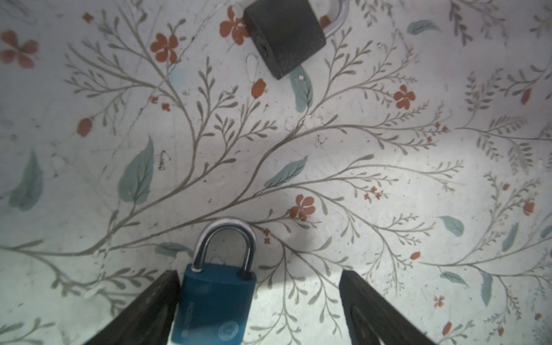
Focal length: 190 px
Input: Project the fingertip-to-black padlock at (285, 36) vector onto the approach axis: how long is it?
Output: 0.04 m
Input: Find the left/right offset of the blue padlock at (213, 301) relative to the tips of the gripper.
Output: Left: 0.02 m
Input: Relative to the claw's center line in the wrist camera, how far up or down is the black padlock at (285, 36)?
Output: Up: 0.10 m
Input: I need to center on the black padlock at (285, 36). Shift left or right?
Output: Right
